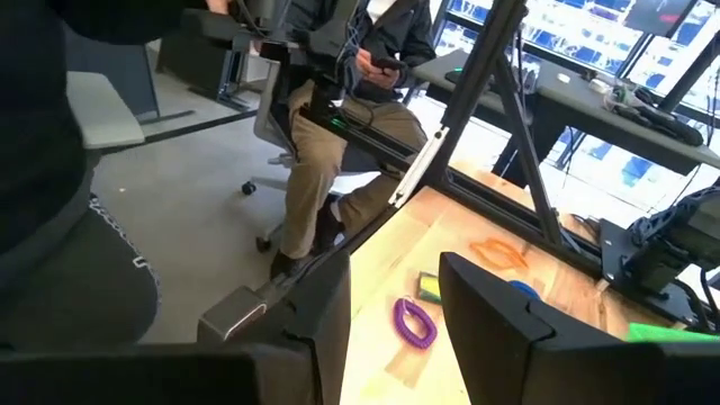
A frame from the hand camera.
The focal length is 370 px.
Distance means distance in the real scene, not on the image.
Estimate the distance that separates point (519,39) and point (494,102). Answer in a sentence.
Taking depth into account, point (519,39) and point (494,102) are 51.6 centimeters apart.
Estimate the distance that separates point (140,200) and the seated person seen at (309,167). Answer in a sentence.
Taking depth into account, point (140,200) and the seated person seen at (309,167) are 86.7 centimeters apart.
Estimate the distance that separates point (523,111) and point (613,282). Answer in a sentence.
Taking depth into account, point (523,111) and point (613,282) are 28.3 centimeters apart.
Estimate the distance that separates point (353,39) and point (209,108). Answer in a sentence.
Taking depth into account, point (353,39) and point (209,108) are 203.5 centimeters apart.
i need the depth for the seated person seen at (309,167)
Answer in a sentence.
Looking through the camera, the seated person seen at (309,167) is about 116.6 centimeters away.
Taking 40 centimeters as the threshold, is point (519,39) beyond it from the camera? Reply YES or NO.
YES
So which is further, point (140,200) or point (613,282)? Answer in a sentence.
Between point (140,200) and point (613,282), the object deeper in the scene is point (140,200).
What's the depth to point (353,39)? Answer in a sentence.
In camera coordinates, point (353,39) has a depth of 61.9 centimeters.
